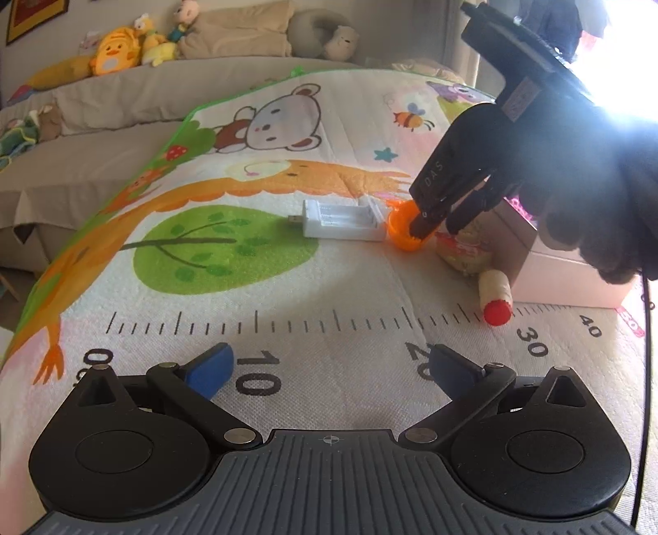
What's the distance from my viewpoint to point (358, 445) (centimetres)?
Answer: 6
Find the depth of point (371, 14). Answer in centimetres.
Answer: 103
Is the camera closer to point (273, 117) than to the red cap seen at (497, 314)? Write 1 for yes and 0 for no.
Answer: 0
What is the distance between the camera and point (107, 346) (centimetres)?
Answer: 15
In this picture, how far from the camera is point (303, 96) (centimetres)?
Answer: 63
